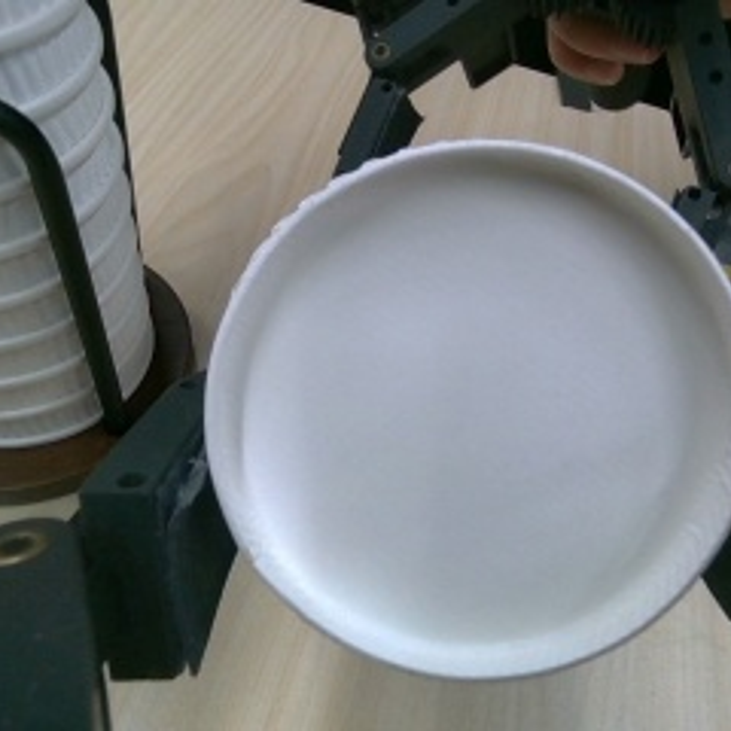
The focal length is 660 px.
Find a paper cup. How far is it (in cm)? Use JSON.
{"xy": [482, 382], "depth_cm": 7.4}
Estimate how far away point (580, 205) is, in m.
0.070
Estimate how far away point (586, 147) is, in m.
0.396
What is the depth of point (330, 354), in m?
0.075
